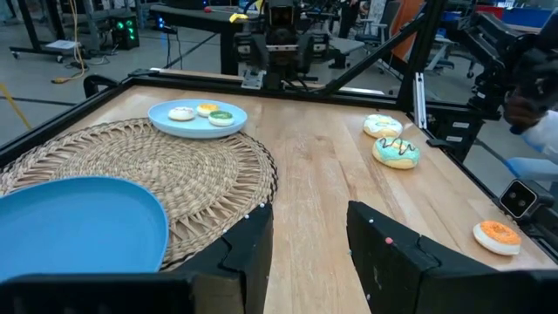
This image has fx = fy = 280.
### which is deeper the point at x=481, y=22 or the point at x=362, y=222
The point at x=481, y=22.

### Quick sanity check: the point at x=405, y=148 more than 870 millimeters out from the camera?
Nope.

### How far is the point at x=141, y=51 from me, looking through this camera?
3978 millimeters.

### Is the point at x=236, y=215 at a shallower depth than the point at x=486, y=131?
Yep.

